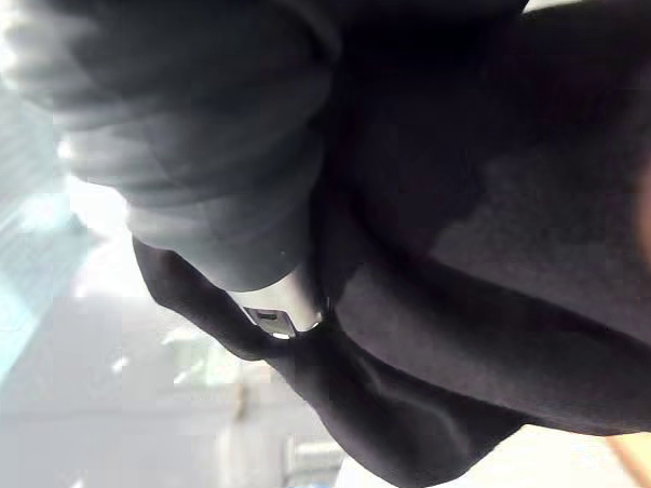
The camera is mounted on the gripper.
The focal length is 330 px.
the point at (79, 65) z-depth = 4.8cm.
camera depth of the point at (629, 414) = 8.2cm.
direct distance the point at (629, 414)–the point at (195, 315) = 12.2cm.
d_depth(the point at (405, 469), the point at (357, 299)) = 2.0cm.
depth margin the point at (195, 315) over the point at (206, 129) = 4.3cm.
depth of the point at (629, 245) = 8.0cm.
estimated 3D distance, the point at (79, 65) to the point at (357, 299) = 6.9cm.
